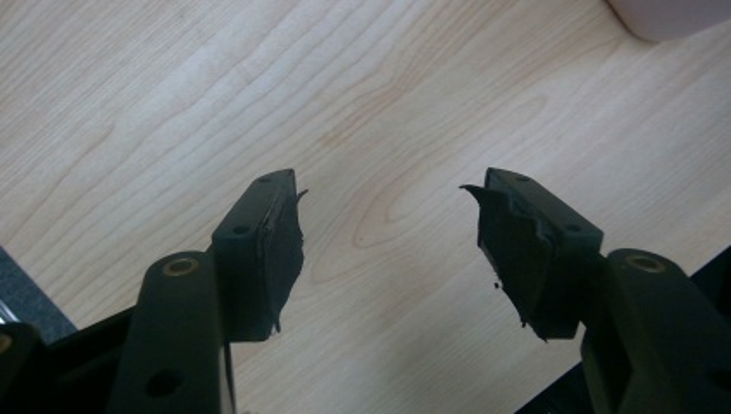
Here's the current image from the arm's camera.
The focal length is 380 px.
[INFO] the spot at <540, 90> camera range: 194mm
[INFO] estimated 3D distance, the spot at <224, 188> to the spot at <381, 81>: 98mm
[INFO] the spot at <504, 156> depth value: 197mm
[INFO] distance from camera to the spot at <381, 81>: 192mm
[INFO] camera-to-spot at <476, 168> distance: 197mm
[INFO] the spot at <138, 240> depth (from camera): 196mm
